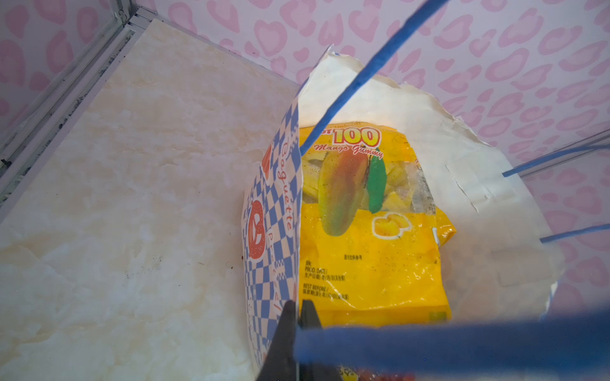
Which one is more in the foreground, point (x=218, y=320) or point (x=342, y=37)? point (x=218, y=320)
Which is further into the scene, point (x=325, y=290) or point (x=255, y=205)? point (x=255, y=205)
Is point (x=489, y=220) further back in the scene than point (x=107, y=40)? no
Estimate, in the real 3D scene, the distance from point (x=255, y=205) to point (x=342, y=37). about 460 millimetres
